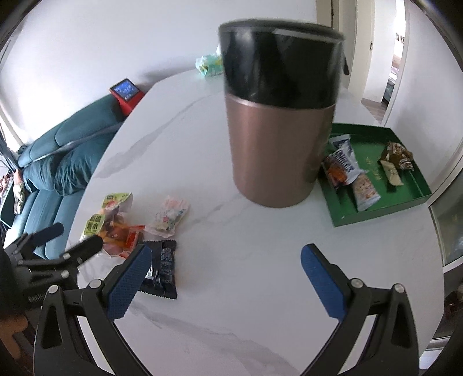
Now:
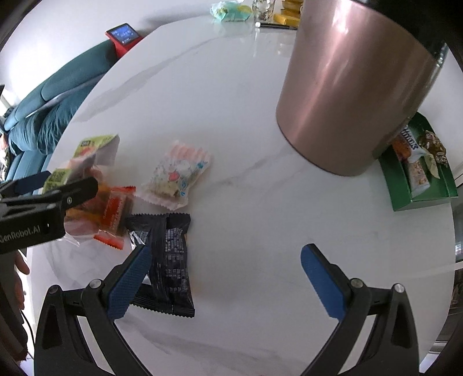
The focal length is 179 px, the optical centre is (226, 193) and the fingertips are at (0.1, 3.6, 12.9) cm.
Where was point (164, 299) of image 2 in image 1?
[159, 287]
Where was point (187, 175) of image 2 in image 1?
[173, 218]
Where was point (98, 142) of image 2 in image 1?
[119, 197]
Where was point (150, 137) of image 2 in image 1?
[152, 193]
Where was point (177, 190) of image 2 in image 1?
[168, 227]
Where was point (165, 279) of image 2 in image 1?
[160, 276]
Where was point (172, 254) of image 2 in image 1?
[164, 261]
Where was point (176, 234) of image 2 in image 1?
[167, 250]
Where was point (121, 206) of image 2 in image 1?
[137, 237]
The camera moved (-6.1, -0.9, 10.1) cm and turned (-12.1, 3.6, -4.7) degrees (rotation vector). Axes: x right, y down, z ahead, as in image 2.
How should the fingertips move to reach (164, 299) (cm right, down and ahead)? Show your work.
Match in image 1: (159, 287)
Lens distortion: large, but it mostly cancels out here
Without the rotation = (159, 287) rotated by (12.1, -3.6, 4.7) degrees = (146, 239)
Shift in y = 239 − 299 = -60 px
Pixels from centre = 239 − 193 = 46 px
Depth = (focal length × move down − pixels from centre × move ahead) ÷ shift = (179 × (-0.9) − 46 × 10.1) ÷ (-60) = (-161.1 − 464.6) ÷ (-60) = -625.7 ÷ (-60) = 10.4 cm
Right of the camera ≈ -4.4 cm
Down from the camera ≈ 7.4 cm
Offset = (right, down, depth) − fingertips = (-4.4, 7.4, 10.4) − (0.1, 3.6, 12.9) = (-4.5, 3.8, -2.5) cm
Would closing now pinch that exact spot? no
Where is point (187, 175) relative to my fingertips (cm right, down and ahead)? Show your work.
Match in image 1: (173, 218)
Lens distortion: small
Without the rotation = (173, 218) rotated by (12.1, -3.6, 4.7) degrees = (160, 175)
Shift in x = 160 − 187 = -27 px
Pixels from centre = 160 − 226 = -66 px
Depth = (focal length × move right − pixels from centre × move ahead) ÷ shift = (179 × (-6.1) − (-66) × 10.1) ÷ (-27) = (-1091.9 − (-666.6)) ÷ (-27) = -425.3 ÷ (-27) = 15.8 cm
Right of the camera = (x − centre x) × depth ÷ focal length = (187 − 226) × 15.8 ÷ 179 = -3.4 cm
Down from the camera = (y − centre y) × depth ÷ focal length = (175 − 193) × 15.8 ÷ 179 = -1.6 cm
Offset = (right, down, depth) − fingertips = (-3.4, -1.6, 15.8) − (0.1, 3.6, 12.9) = (-3.5, -5.2, 2.9) cm
Would closing now pinch that exact spot? no
